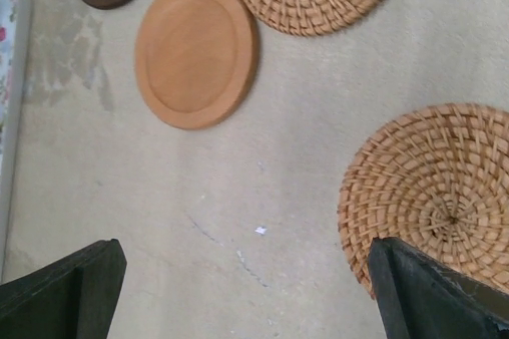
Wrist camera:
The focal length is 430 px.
To push the woven coaster at x=460, y=185 off the nearer of the photo's left and right edges, which side of it do I poke, right or left?
Left
If the woven coaster at x=460, y=185 slid sideways at a constant speed, which way, left or right, would get it out of the photo later?
Left
